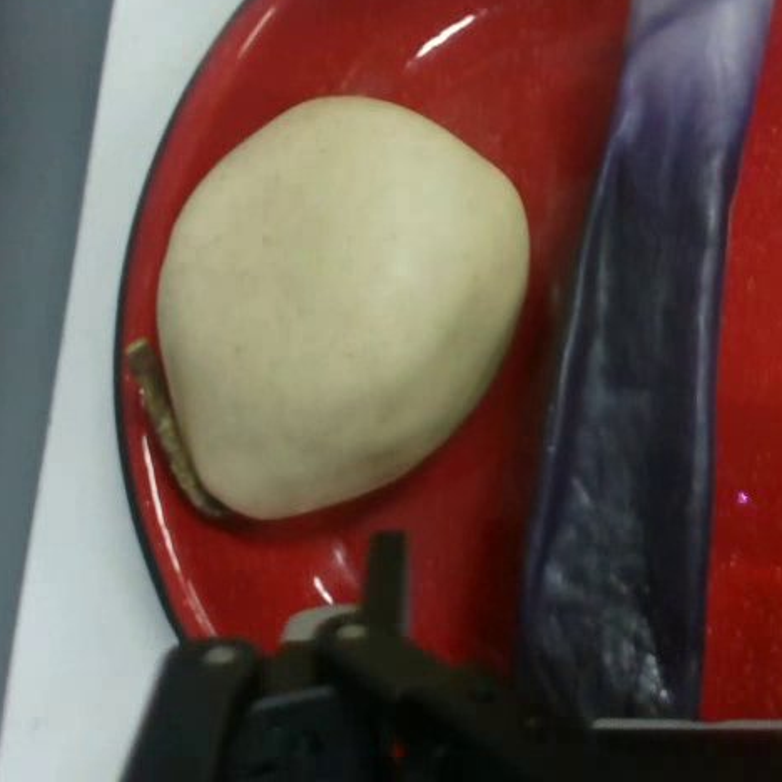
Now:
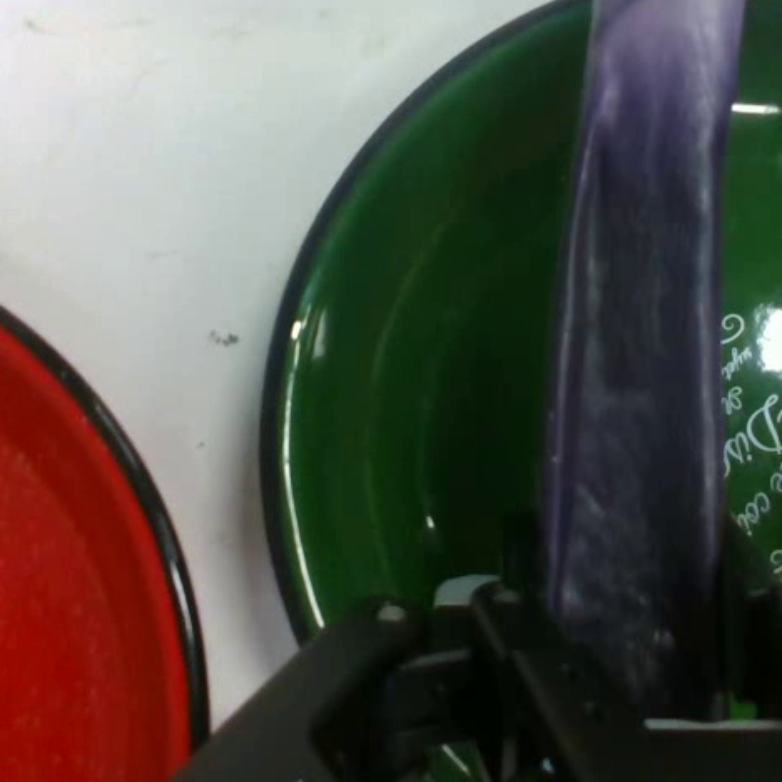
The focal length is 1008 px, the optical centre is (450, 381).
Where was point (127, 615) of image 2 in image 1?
out of view
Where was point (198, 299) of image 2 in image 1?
out of view
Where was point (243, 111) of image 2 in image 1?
out of view
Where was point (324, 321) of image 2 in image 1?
out of view
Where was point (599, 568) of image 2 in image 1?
moved
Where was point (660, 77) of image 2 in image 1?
moved
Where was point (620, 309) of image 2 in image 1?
moved
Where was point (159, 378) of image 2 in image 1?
out of view
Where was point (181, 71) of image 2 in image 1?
out of view
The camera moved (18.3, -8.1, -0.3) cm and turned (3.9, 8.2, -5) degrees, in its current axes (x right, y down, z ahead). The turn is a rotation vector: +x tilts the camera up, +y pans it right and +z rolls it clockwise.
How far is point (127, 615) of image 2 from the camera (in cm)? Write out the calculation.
Match in image 1: out of view, so can't triangulate
Estimated depth ~ 22.7 cm
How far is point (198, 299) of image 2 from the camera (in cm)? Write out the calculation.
Match in image 1: out of view, so can't triangulate
Estimated depth ~ 26.3 cm
